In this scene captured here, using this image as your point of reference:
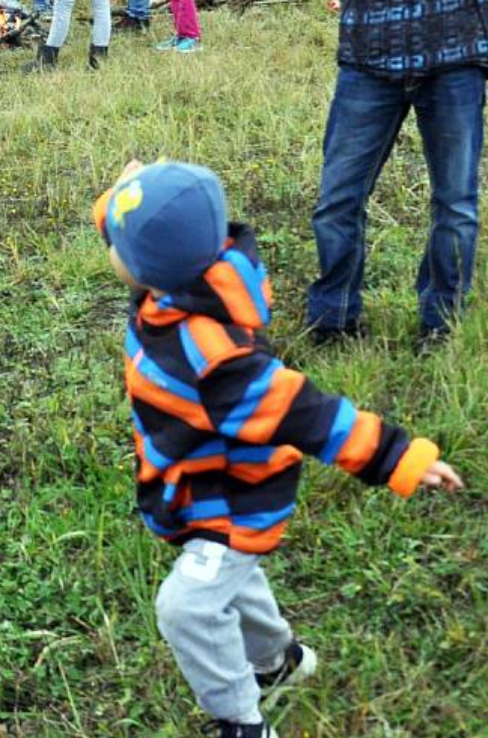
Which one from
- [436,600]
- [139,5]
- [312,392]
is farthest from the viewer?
[139,5]

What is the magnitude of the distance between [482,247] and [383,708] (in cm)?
275

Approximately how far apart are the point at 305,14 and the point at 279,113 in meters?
3.41

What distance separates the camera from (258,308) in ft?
8.55

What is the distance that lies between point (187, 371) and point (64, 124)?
5151mm

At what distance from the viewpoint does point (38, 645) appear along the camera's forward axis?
132 inches

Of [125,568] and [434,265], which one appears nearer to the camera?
[125,568]

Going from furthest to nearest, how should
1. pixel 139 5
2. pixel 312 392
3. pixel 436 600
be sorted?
pixel 139 5, pixel 436 600, pixel 312 392

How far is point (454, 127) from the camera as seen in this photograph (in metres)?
4.28

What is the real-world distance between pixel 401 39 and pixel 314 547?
5.51ft

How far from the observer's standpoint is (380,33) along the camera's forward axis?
13.9 feet

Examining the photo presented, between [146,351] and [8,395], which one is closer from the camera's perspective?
[146,351]

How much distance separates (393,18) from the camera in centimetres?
422

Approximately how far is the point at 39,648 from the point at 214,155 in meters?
3.91

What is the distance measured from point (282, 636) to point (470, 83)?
2095 mm

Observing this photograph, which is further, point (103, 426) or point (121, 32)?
point (121, 32)

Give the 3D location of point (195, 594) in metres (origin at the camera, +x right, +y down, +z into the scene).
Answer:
(-0.09, 0.43, 2.59)

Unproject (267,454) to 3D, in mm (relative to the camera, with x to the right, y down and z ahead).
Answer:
(45, 163, 2571)

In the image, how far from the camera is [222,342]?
98.0 inches

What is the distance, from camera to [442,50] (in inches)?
165

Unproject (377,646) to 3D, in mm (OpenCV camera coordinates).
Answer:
(309, 644, 3143)

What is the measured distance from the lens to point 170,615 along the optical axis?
2.61 meters

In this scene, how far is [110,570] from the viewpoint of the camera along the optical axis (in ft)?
11.7
